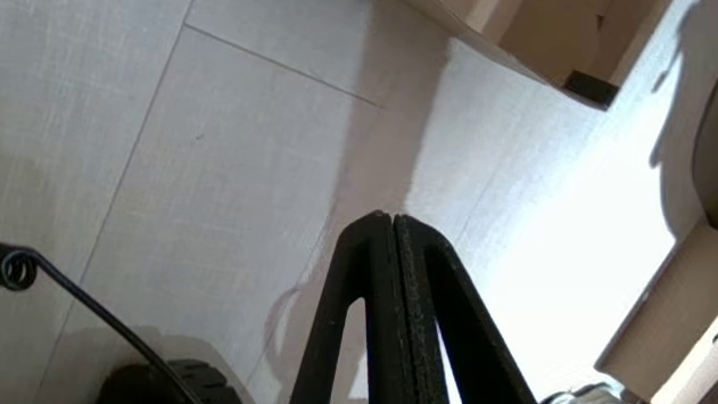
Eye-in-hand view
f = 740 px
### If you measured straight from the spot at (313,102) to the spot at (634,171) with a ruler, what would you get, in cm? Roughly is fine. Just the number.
54

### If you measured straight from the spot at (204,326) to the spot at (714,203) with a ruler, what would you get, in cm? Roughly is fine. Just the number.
87

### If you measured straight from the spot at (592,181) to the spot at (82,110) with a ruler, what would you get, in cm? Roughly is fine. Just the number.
62

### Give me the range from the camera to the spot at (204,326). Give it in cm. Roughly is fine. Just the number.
58

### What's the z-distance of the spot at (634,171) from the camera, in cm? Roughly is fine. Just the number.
94

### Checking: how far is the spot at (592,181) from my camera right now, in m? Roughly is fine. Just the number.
0.88

